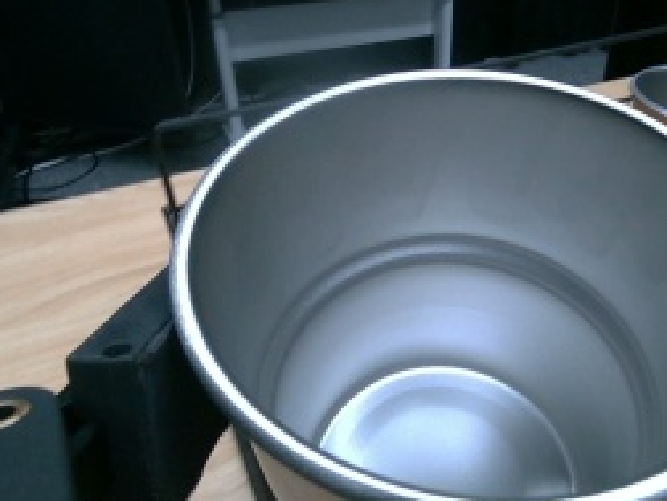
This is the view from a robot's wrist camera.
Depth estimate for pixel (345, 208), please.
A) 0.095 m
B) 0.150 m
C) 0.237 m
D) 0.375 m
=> A
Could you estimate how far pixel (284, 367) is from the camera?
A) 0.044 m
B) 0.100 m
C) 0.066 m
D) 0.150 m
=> B
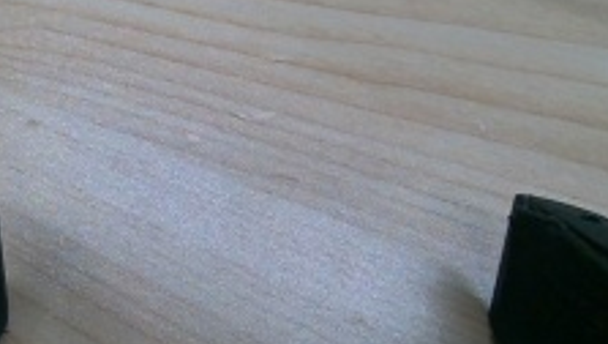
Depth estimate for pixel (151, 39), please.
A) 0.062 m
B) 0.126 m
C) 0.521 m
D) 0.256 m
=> B
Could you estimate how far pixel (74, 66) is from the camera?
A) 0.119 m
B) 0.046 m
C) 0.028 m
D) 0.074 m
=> A
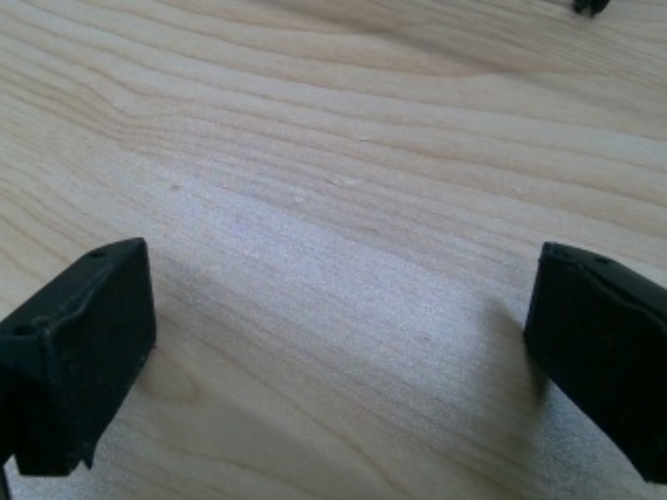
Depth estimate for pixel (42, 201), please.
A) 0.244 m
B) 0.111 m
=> B
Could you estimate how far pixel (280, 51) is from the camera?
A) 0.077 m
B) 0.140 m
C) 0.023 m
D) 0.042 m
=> B
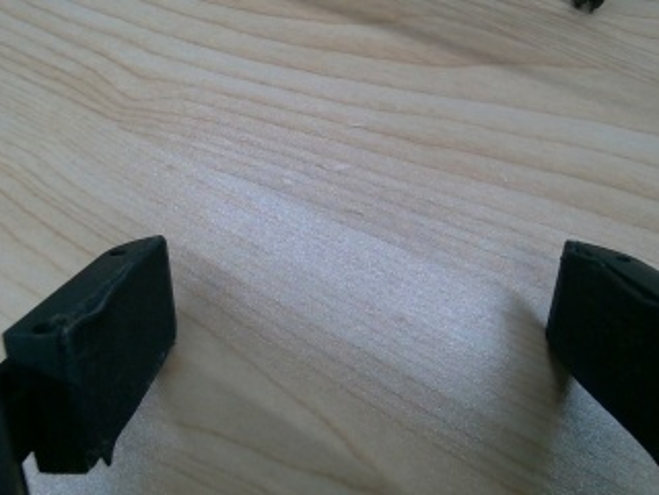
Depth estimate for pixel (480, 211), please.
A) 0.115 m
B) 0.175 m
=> A
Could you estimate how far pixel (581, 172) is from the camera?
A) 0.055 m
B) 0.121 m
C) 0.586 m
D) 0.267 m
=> B
